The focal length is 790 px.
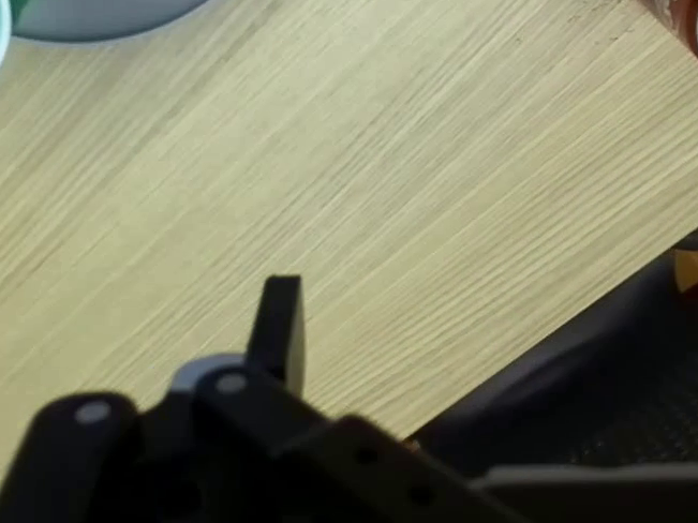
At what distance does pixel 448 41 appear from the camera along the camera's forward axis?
0.42 meters

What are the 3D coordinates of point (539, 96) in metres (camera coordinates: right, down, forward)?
(0.107, -0.093, 0.436)

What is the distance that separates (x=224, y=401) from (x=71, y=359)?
477mm

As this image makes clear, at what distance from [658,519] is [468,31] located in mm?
361

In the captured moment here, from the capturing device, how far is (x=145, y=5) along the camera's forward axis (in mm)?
408

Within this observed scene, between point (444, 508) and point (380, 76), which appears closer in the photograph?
point (444, 508)

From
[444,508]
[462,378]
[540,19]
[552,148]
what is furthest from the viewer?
[462,378]

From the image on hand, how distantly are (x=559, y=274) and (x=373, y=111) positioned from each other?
6.43 inches

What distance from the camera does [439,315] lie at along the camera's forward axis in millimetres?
523

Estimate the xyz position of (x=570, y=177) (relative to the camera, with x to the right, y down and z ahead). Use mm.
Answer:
(132, -50, 463)

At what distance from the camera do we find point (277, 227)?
0.49 metres

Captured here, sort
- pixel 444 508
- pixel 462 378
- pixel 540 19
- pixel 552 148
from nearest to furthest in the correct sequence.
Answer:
pixel 444 508 < pixel 540 19 < pixel 552 148 < pixel 462 378

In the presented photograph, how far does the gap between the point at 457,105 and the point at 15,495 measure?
378 millimetres

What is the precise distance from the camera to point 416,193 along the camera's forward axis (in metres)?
0.47

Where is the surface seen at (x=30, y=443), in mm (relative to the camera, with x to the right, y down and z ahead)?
(-41, 24, 104)

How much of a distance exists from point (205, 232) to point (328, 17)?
0.517ft

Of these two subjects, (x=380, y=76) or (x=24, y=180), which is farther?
(x=24, y=180)

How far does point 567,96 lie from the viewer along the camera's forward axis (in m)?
0.43

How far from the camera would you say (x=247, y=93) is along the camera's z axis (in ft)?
1.45

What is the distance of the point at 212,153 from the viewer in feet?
1.52

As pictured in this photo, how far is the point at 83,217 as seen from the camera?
1.606 feet
